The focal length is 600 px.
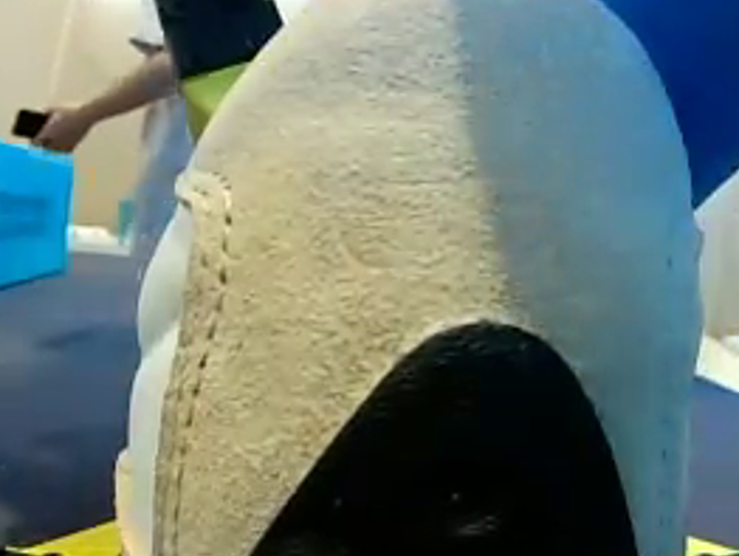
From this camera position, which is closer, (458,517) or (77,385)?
(458,517)

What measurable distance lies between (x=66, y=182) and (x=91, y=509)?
0.60 m

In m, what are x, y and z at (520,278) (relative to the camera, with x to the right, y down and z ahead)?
(0.014, 0.000, 0.056)

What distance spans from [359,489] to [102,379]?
275mm

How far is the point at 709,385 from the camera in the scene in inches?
17.17

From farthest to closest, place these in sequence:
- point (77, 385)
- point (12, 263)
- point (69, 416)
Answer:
point (12, 263) → point (77, 385) → point (69, 416)

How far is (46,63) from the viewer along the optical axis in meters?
2.39

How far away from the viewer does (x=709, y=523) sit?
0.18 metres

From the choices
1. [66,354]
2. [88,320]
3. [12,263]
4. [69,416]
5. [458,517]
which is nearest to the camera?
[458,517]

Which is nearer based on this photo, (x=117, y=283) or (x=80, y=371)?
(x=80, y=371)

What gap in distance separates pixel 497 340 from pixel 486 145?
0.063ft

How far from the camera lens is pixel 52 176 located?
23.92 inches

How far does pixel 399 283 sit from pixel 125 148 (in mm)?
2692

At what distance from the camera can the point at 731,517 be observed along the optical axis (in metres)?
0.19

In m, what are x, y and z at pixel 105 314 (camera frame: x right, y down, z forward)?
(-0.216, 0.029, 0.455)

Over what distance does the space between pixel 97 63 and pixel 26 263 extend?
2310 mm

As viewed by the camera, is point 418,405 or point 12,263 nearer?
point 418,405

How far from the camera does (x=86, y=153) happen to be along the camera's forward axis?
246.0 centimetres

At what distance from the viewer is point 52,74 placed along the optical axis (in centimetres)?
243.9

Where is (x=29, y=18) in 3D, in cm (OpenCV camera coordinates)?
(-158.3, -121.3, 226.3)

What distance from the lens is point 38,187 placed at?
0.57 m

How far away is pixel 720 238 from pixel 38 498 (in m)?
2.68

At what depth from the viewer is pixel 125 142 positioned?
2.45 metres
